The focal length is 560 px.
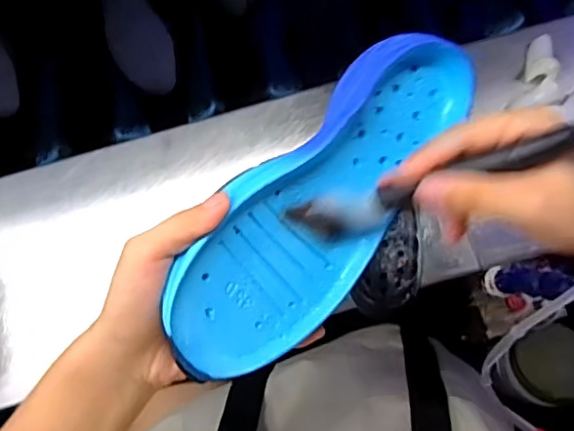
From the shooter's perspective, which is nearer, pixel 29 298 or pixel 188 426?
pixel 188 426

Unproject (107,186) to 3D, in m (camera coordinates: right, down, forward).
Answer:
(-0.195, -0.031, 0.600)

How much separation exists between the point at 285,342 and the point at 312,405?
20.6 cm

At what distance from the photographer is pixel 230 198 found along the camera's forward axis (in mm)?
292

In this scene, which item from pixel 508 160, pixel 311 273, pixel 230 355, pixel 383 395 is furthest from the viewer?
pixel 383 395

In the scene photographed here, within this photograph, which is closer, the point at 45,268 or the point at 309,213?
the point at 309,213

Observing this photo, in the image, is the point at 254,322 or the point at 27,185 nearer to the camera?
the point at 254,322

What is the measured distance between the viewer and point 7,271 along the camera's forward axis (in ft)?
1.95

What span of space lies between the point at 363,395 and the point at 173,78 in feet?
1.38

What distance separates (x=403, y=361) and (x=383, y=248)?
0.11 metres

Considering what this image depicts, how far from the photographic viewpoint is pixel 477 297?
62.1 cm

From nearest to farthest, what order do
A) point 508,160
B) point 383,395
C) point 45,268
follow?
point 508,160, point 383,395, point 45,268

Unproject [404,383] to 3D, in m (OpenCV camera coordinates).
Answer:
(0.102, 0.146, 0.512)

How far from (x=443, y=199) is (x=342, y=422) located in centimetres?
26.4

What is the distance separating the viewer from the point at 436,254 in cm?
57.4

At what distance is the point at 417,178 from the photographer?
284mm

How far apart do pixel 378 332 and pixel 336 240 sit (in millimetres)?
316

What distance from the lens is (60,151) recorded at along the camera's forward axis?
25.62 inches

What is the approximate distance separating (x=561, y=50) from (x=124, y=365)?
0.57 meters

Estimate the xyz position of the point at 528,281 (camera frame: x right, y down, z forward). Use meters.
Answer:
(0.207, 0.056, 0.500)

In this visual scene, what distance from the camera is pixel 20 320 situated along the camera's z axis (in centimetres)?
60.1

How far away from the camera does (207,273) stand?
0.30m

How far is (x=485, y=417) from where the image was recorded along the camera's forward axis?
0.50m
